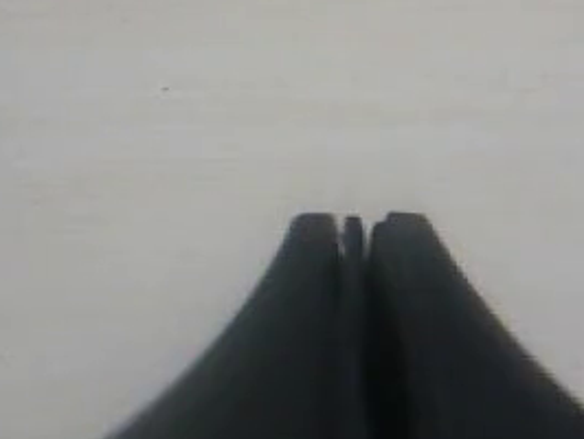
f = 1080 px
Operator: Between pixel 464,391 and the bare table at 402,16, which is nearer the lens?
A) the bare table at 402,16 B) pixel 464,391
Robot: B) pixel 464,391
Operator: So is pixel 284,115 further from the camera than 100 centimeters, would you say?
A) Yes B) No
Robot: B) No
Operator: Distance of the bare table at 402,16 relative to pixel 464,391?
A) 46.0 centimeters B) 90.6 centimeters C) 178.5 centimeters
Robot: A) 46.0 centimeters
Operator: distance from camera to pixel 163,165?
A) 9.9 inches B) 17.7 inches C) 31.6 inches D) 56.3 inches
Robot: B) 17.7 inches
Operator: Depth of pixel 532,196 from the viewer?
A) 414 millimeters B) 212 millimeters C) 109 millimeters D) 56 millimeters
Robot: A) 414 millimeters
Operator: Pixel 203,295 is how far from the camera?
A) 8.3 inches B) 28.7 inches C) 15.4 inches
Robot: C) 15.4 inches
